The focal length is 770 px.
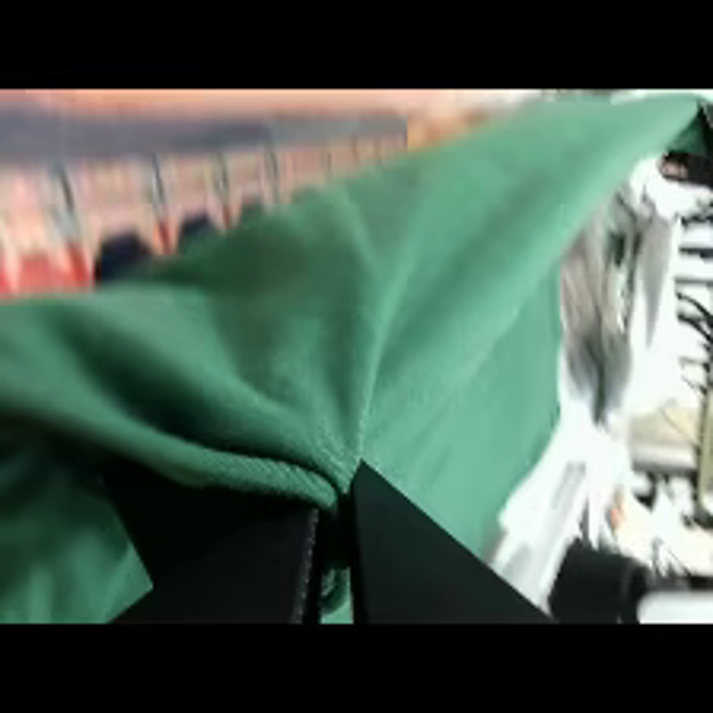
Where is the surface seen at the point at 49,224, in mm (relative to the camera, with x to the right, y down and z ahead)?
(-83, -42, 225)

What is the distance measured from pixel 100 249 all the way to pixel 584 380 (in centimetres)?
77.3

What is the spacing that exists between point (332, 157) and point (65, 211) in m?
0.160

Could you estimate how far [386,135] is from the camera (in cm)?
40.0

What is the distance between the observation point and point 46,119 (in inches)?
8.65

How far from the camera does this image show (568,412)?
87.3 cm

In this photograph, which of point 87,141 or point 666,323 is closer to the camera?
point 87,141

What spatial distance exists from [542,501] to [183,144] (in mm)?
649

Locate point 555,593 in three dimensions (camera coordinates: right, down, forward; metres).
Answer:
(0.229, 0.231, 0.784)

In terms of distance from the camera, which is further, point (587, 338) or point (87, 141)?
point (587, 338)

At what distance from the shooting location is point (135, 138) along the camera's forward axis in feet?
0.820

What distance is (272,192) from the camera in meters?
0.319

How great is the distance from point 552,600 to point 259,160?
0.629m

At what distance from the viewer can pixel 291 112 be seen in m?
0.324

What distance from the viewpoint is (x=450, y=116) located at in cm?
46.4

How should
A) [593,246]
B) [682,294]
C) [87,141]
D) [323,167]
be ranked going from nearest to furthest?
[87,141] < [323,167] < [593,246] < [682,294]

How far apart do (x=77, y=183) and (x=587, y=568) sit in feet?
2.277

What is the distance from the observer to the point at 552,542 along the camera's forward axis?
81.2cm

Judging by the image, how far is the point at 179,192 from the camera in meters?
0.271

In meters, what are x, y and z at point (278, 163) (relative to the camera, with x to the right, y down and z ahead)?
(-0.023, -0.086, 0.321)

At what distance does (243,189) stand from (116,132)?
6.9 centimetres

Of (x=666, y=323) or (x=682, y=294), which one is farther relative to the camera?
(x=682, y=294)

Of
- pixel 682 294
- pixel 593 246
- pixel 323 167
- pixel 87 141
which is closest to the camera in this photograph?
pixel 87 141
